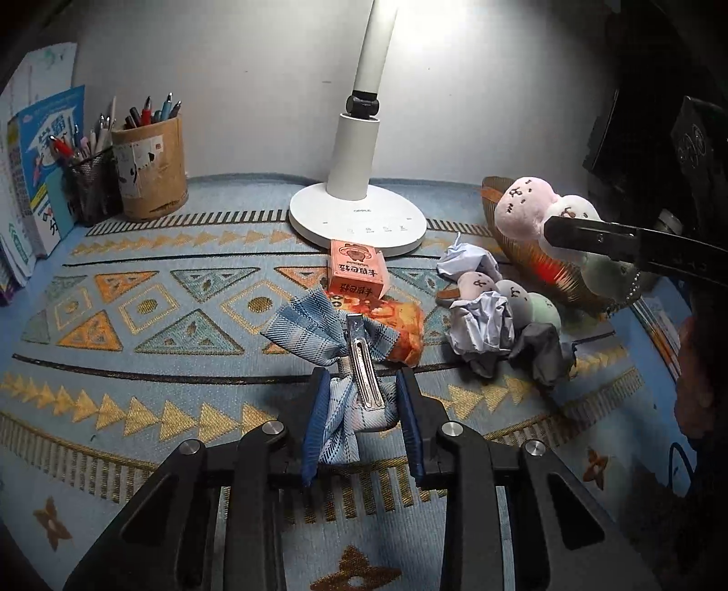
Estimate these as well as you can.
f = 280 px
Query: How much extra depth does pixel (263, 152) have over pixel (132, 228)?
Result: Approximately 7.9cm
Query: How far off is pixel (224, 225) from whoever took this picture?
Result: Approximately 27.6cm
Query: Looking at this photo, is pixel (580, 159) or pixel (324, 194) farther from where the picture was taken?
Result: Pixel (580, 159)
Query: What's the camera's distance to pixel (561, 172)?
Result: Approximately 40.5cm
